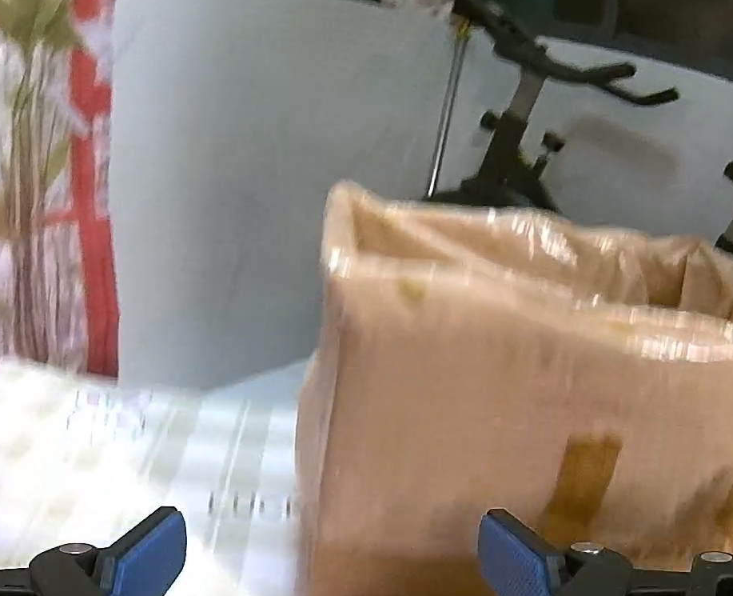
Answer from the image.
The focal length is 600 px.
Is the spot at <145, 254> farther from the camera than the spot at <152, 506>, or is it the other way around?
Answer: the spot at <145, 254>
How far is the spot at <175, 86> from where the picture was taken?
Answer: 1090 mm
How much distance lies between the spot at <175, 86> and the spot at <94, 21>, point to point?
Answer: 445 mm
What's the 3D distance the spot at <152, 506> to the spot at <596, 508>?
Answer: 300 mm
please estimate depth for the spot at <94, 21>
Answer: 651 mm
Can you tell how far the spot at <643, 339> is from the camera?
Answer: 223 mm
Distance between the spot at <723, 388> and the spot at <643, 339> please
Answer: 56 mm
